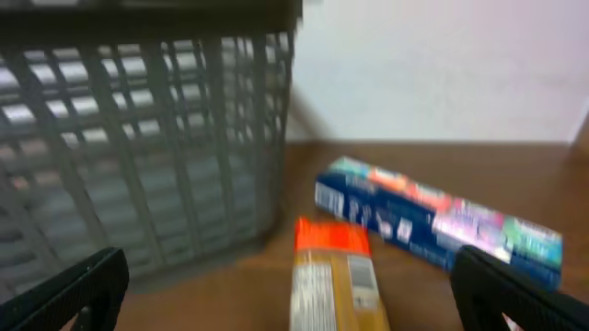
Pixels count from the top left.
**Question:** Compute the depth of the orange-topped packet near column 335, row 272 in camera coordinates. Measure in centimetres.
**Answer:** 29.2

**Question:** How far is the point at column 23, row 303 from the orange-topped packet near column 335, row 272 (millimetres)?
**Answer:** 263

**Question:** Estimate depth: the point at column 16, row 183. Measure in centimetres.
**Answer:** 19.1

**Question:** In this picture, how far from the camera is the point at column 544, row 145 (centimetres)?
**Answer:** 60.4

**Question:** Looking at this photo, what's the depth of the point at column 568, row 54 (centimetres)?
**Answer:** 53.6

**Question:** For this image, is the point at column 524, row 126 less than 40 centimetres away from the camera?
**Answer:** no

